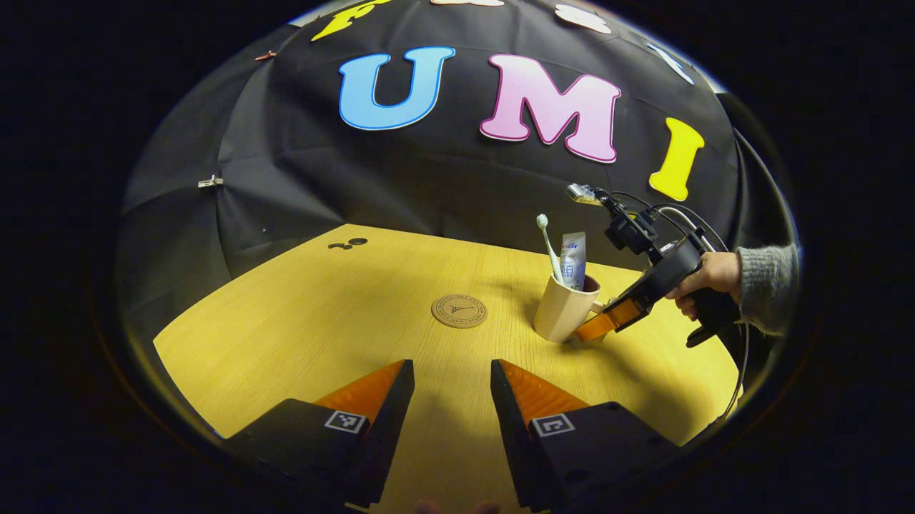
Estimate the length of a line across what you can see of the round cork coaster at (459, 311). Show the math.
Real size ≈ 9.0 cm
Opposite edges: (432, 311), (487, 311)
Size in pixels = 487 - 432 = 55 px
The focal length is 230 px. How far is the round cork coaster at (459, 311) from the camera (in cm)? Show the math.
Distance from the camera = focal length · real size / size in pixels = 230 · 9.0 / 55 = 37.6 cm
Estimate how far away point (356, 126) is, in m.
0.454
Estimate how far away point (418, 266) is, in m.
0.497
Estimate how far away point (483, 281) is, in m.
0.467
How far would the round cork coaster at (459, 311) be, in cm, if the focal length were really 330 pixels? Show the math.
Distance from the camera = focal length · real size / size in pixels = 330 · 9.0 / 55 = 54.0 cm
